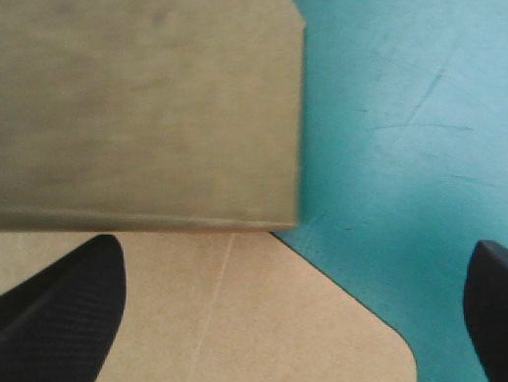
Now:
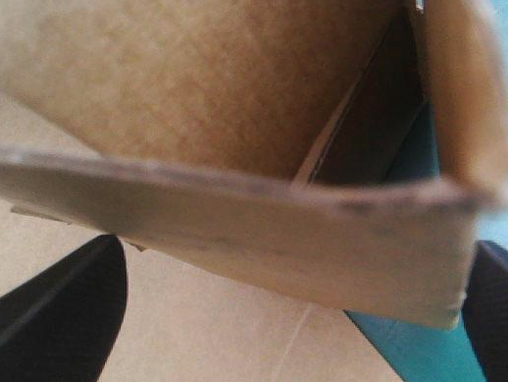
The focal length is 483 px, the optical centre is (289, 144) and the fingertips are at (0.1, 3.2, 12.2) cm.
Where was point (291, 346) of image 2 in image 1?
[225, 266]
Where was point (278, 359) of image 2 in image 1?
[217, 278]
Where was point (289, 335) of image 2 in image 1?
[222, 258]
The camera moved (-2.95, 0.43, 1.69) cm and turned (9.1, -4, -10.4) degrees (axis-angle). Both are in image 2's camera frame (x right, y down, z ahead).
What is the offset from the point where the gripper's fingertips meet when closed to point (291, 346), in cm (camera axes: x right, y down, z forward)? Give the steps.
Same point in image 1: (225, 266)
Lens distortion: small
Corrected for the turn = (225, 266) rotated by (-9.1, 4, 10.4) degrees = (227, 338)
Shift in x = 227 − 291 = -64 px
Pixels from centre = 227 − 289 = -62 px
Depth = (focal length × move right − pixels from centre × move ahead) ÷ shift = (483 × (-2.95) − (-62) × 1.69) ÷ (-64) = (-1424.85 − (-104.78)) ÷ (-64) = -1320.07 ÷ (-64) = 20.6 cm
Right of the camera = (x − centre x) × depth ÷ focal length = (291 − 289) × 20.6 ÷ 483 = 0.1 cm
Down from the camera = (y − centre y) × depth ÷ focal length = (346 − 144) × 20.6 ÷ 483 = 8.6 cm
From the fingertips = (right, down, depth) − fingertips = (0.1, 8.6, 20.6) − (0.1, 3.2, 12.2) = (0.0, 5.4, 8.4) cm
Between the fingers? no
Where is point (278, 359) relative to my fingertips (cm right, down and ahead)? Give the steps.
Same point in image 1: (217, 278)
Lens distortion: small
Corrected for the turn = (217, 278) rotated by (-9.1, 4, 10.4) degrees = (217, 350)
Shift in x = 217 − 278 = -61 px
Pixels from centre = 217 − 289 = -72 px
Depth = (focal length × move right − pixels from centre × move ahead) ÷ shift = (483 × (-2.95) − (-72) × 1.69) ÷ (-61) = (-1424.85 − (-121.68)) ÷ (-61) = -1303.17 ÷ (-61) = 21.4 cm
Right of the camera = (x − centre x) × depth ÷ focal length = (278 − 289) × 21.4 ÷ 483 = -0.5 cm
Down from the camera = (y − centre y) × depth ÷ focal length = (359 − 144) × 21.4 ÷ 483 = 9.5 cm
From the fingertips = (right, down, depth) − fingertips = (-0.5, 9.5, 21.4) − (0.1, 3.2, 12.2) = (-0.6, 6.3, 9.2) cm
Between the fingers? no
